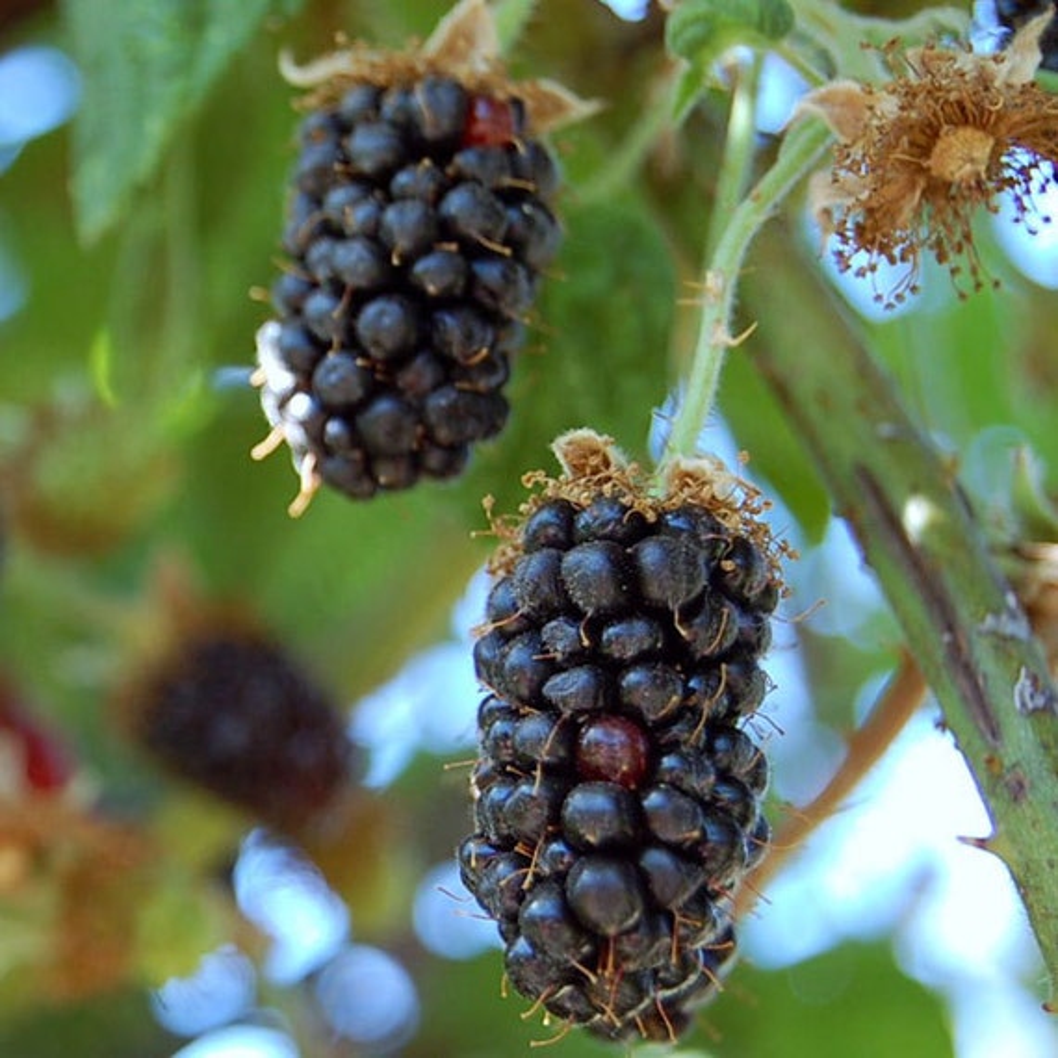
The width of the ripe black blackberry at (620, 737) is 0.015 m.
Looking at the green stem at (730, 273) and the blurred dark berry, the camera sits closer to the green stem.
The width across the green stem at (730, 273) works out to 0.002 m.
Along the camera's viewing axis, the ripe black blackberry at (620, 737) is 0.151 m out.
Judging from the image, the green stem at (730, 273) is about 0.021 m long.
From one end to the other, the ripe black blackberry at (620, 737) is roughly 0.030 m.
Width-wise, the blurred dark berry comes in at 0.015 m.
